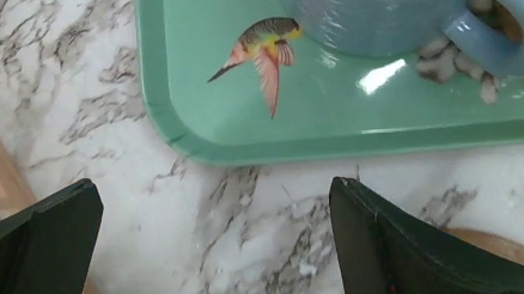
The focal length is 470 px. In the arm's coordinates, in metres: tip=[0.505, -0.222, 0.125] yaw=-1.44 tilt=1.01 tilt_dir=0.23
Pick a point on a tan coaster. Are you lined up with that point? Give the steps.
Tan coaster: at (515, 250)
Going straight down, the gripper lands at: (253, 189)
Error right in the picture ≈ 0.124 m
Error up in the picture ≈ -0.030 m
Picture right, in the arm's axes = (cos(yaw), sin(yaw)) = (cos(-1.44), sin(-1.44)) = (0.130, -0.991)
Picture up, in the arm's axes = (-sin(yaw), cos(yaw)) = (0.991, 0.130)
Move = error right * picture right + error up * picture up = 0.124 * (0.130, -0.991) + (-0.030) * (0.991, 0.130) = (-0.014, -0.127) m
New position = tip + move = (0.505, -0.222) + (-0.014, -0.127) = (0.491, -0.349) m
Distance to move = sqrt((-0.014)^2 + (-0.127)^2) = 0.128 m
Lined up (within 0.02 m)? 0.128 >= 0.02, so no
